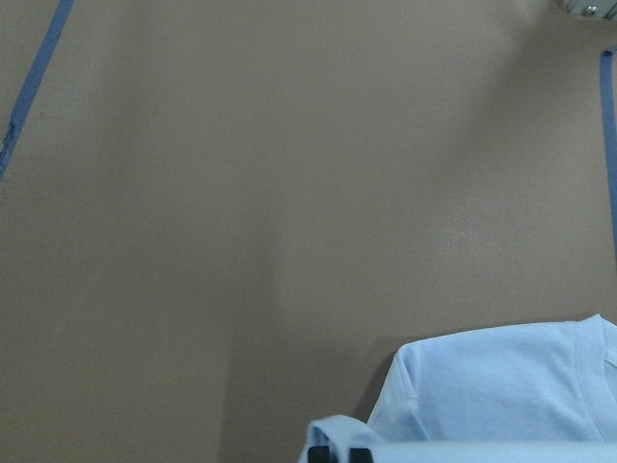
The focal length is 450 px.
camera depth of the spot at pixel (341, 271):
27.2 cm
the spot at pixel (200, 27) distance from lens:
32.1 cm
the spot at pixel (200, 27) to the spot at pixel (435, 203) dist:
20.7 cm
